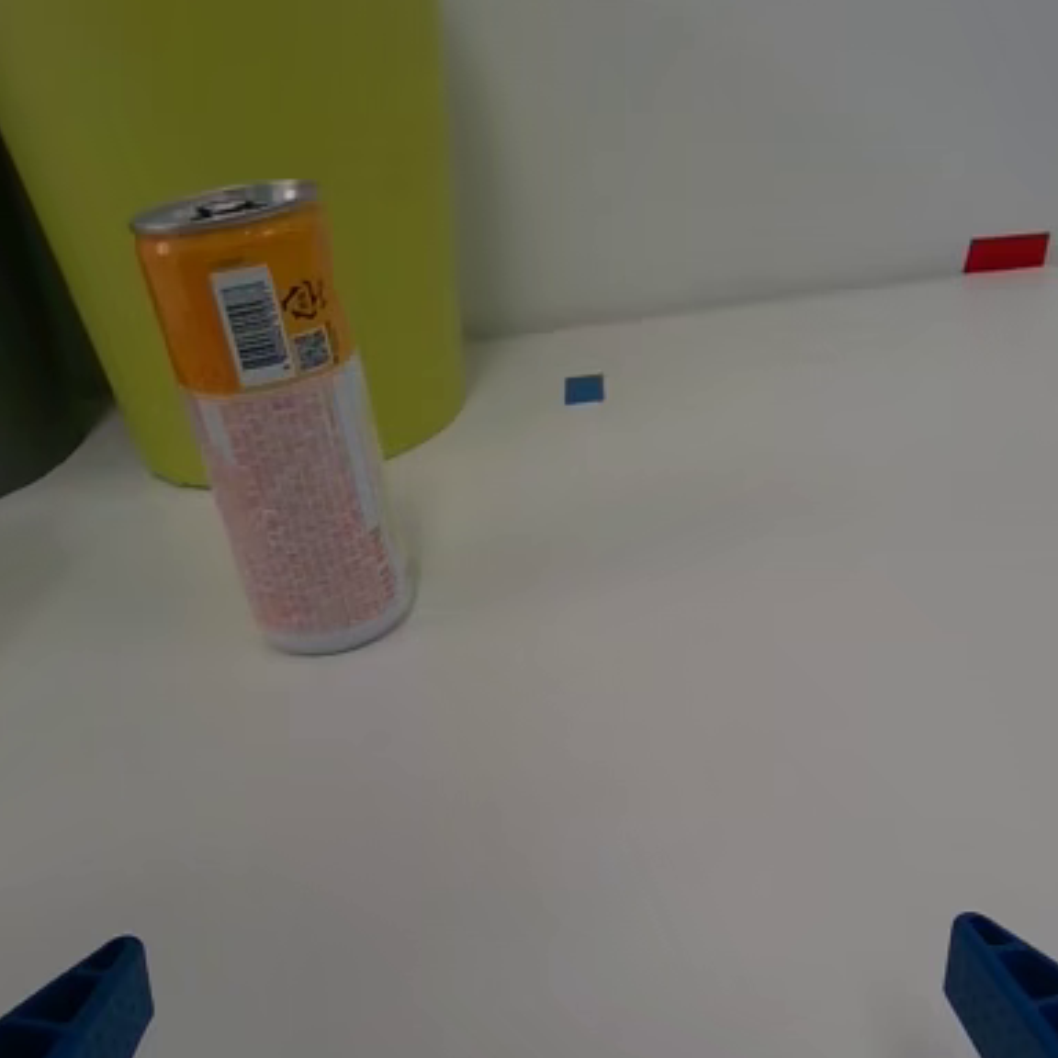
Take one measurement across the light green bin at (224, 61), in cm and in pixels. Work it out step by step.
True span: about 16.9 cm
Edge pixels: (17, 167), (448, 132)
Span in pixels = sqrt((448 - 17)^2 + (167 - 132)^2) = 432 px
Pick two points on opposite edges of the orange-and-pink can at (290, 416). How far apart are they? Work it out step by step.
True span: about 5.0 cm
Edge pixels: (198, 443), (368, 395)
Span in pixels = sqrt((368 - 198)^2 + (443 - 395)^2) = 177 px
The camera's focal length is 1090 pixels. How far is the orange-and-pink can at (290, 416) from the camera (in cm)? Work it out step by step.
Depth = focal length * true span / span in pixels = 1090 * 5.0 / 177 = 30.8 cm
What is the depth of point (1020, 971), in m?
0.135
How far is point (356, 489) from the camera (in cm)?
31.9
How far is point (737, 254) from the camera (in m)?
0.593
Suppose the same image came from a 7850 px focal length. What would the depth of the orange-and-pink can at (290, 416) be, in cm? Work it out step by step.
Depth = focal length * true span / span in pixels = 7850 * 5.0 / 177 = 221.8 cm
